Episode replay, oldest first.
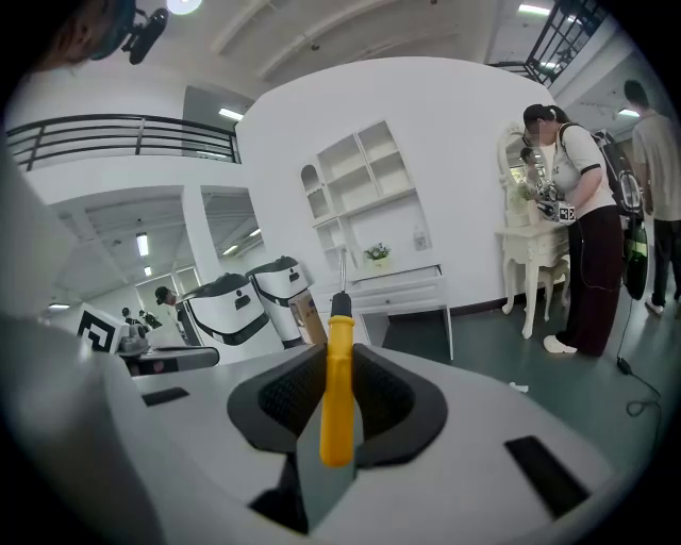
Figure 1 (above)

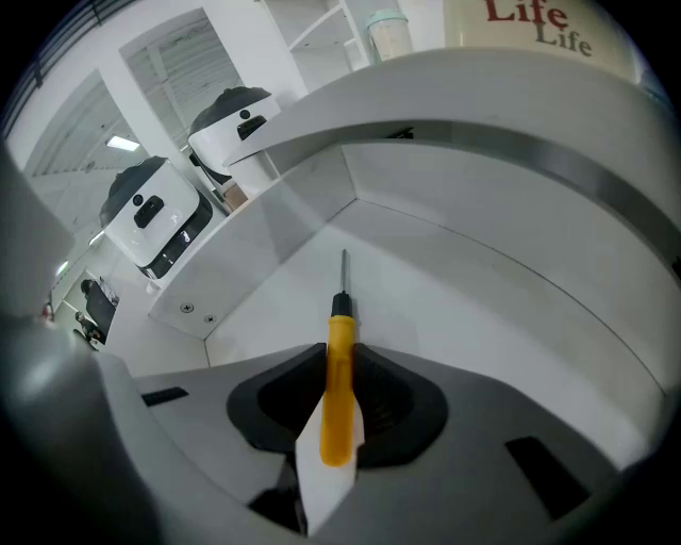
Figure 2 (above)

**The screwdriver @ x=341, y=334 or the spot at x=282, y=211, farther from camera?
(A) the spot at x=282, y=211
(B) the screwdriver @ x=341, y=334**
A

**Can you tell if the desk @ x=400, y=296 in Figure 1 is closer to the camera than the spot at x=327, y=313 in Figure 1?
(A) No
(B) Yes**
B

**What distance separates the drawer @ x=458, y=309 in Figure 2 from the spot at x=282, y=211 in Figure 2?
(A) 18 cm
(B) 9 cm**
A

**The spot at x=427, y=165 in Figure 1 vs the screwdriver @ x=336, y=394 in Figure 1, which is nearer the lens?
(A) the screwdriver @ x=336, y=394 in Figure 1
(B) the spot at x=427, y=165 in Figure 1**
A

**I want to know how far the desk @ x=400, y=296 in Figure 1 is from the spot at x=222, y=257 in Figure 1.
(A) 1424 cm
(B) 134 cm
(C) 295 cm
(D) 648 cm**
D

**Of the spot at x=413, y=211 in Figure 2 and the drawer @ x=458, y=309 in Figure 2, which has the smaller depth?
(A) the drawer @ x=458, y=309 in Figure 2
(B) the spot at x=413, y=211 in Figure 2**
A

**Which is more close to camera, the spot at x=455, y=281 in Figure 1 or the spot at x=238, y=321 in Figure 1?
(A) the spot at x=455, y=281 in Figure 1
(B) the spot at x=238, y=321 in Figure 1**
B

